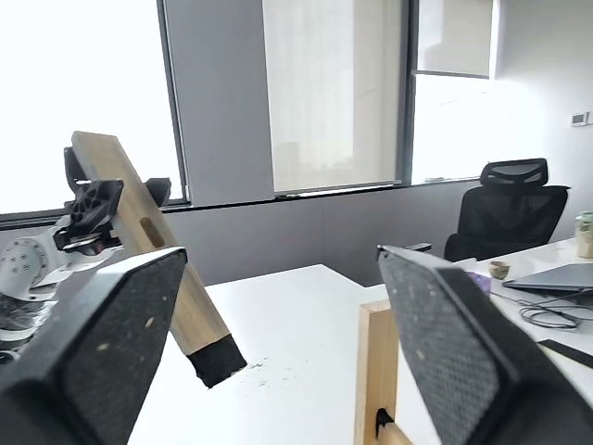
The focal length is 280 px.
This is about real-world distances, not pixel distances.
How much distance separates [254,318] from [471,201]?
1.522 m

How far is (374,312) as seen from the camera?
250mm

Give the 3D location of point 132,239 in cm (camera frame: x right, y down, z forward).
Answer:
(-12.3, 0.1, 22.3)

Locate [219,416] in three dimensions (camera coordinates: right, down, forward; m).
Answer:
(-0.108, 0.274, 0.434)

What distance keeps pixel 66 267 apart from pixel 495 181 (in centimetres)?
190.5

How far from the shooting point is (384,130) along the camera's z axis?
6.274 feet

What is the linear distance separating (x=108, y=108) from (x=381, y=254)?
167.8cm

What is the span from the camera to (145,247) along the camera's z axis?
0.732 ft

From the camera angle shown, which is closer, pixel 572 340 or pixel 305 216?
pixel 572 340

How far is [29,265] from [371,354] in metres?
0.406

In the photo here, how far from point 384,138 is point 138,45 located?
4.972 ft

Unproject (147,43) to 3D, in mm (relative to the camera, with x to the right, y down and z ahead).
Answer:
(-689, -954, 1371)

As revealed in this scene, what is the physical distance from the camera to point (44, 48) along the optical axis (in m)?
1.225

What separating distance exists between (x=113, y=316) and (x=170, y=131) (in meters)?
1.640

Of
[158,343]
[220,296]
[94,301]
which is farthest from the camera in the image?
[220,296]

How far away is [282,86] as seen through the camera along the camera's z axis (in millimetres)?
1630

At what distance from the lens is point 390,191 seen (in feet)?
6.038

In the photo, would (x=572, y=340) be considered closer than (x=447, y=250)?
Yes

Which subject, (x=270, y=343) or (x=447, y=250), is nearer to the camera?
(x=270, y=343)

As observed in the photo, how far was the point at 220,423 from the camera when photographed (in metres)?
0.423

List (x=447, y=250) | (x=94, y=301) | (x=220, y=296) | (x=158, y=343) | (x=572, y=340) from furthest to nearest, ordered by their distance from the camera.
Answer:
(x=447, y=250), (x=220, y=296), (x=572, y=340), (x=158, y=343), (x=94, y=301)

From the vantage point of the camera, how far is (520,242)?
144.5 cm

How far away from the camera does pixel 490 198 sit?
1.578 metres
